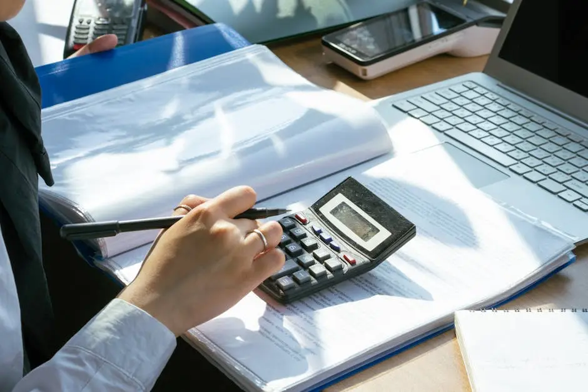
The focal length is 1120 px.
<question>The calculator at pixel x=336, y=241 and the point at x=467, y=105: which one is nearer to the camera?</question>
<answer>calculator at pixel x=336, y=241</answer>
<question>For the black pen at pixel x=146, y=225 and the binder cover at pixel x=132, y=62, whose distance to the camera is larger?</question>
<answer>binder cover</answer>
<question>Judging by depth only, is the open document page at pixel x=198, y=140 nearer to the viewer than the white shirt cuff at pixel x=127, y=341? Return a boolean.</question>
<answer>false</answer>
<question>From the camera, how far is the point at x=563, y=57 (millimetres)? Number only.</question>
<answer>970</answer>
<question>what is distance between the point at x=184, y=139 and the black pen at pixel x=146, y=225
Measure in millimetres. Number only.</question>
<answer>128</answer>
